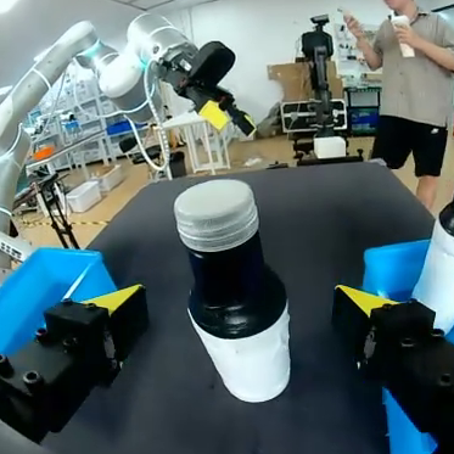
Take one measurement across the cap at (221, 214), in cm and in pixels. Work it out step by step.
Actual size ≈ 3.8 cm
Opposite edges: (176, 226), (255, 206)
Size in the image = sqrt((255 - 176)^2 + (226 - 206)^2) = 81 px
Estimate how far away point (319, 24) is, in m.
2.028
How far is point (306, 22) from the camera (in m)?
3.428
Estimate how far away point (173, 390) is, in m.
0.198
